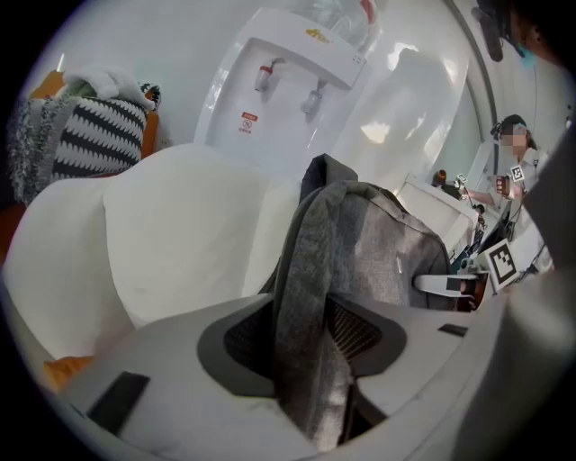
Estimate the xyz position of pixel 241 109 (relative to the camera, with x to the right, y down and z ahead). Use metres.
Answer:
(-0.106, -0.243, 0.213)

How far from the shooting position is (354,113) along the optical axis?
0.465 meters

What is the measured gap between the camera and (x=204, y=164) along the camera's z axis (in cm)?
15.3

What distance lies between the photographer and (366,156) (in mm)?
590

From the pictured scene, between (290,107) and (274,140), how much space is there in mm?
77

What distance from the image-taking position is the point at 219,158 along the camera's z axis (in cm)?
16.7

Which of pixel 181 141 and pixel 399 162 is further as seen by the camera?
pixel 399 162

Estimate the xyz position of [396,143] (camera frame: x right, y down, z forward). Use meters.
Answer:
(0.562, -0.468, 0.565)

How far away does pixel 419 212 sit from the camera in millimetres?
614

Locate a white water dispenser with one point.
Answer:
[288,82]

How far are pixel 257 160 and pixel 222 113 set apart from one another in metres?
0.125

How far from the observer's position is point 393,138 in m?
0.546

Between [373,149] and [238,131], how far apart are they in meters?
0.651

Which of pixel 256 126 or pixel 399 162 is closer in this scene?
pixel 256 126

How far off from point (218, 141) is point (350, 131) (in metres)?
0.561

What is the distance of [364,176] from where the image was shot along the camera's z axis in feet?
2.150

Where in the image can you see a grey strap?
(310, 298)

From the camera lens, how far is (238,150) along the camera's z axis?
264mm

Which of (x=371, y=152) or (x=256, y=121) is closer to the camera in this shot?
(x=256, y=121)
